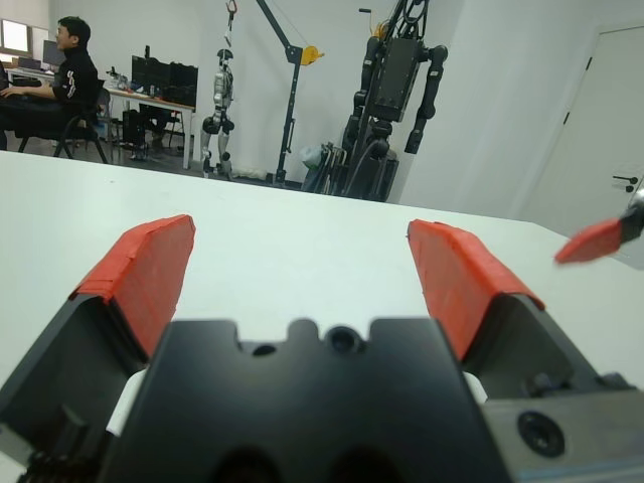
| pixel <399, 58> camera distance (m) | 1.5 |
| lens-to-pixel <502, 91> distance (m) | 2.5 |
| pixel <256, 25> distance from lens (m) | 2.5 |
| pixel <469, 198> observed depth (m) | 2.9 |
